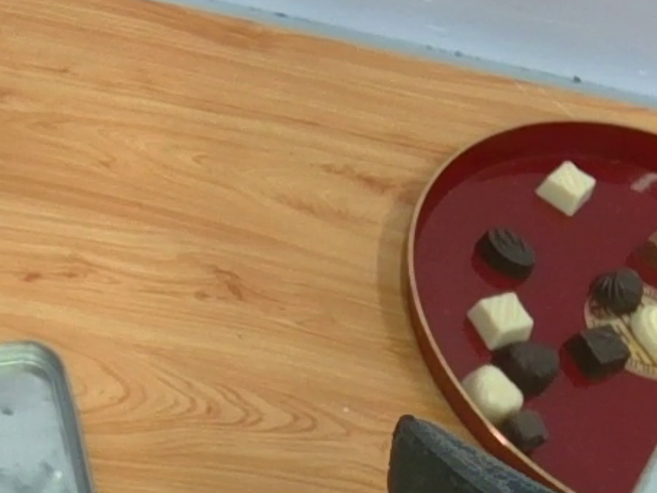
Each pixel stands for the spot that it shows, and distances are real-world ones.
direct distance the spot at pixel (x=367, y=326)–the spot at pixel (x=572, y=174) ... 0.19 m
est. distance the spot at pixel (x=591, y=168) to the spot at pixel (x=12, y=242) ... 0.39 m
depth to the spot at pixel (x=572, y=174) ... 0.66 m
